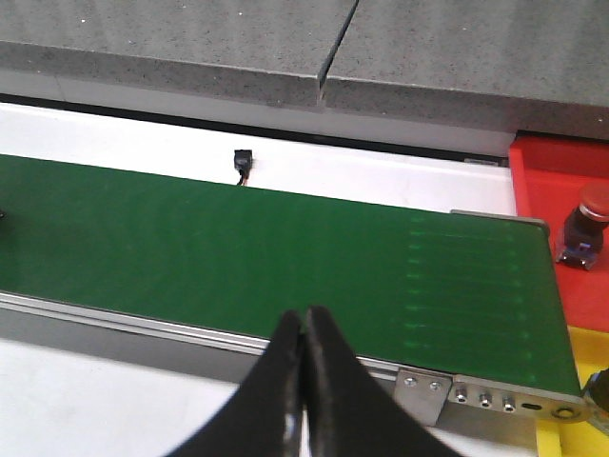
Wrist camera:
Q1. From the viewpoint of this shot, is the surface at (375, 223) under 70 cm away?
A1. Yes

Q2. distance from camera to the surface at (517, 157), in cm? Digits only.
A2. 51.3

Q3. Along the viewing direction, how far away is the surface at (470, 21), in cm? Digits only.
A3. 62.0

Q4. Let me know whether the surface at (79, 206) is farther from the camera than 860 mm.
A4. No

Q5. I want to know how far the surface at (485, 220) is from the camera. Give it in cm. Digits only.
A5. 38.8

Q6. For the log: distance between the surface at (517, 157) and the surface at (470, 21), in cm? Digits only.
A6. 22.0

